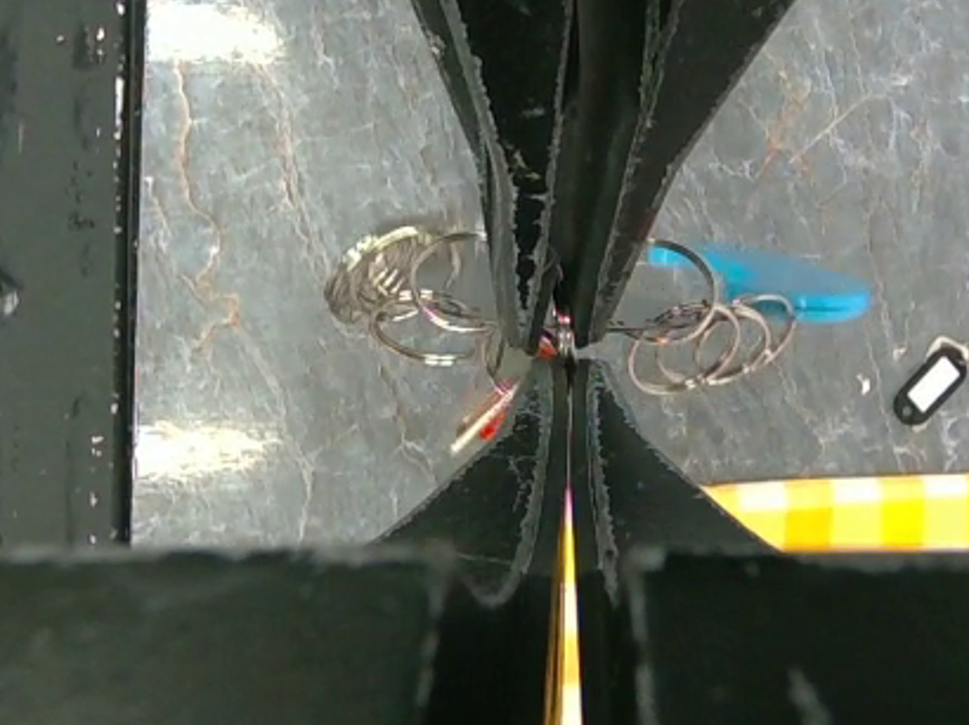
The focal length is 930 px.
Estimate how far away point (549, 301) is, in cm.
13.8
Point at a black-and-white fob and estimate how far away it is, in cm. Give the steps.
Position in the image: (925, 381)
Endpoints: (904, 420), (960, 348)
Size in the image = sqrt((960 - 904)**2 + (420 - 348)**2) = 91 px
Physical size ~ 5.0 cm
Depth = focal length * physical size / size in the image = 930 * 5.0 / 91 = 51.1 cm
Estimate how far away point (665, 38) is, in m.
0.099
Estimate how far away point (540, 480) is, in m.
0.096
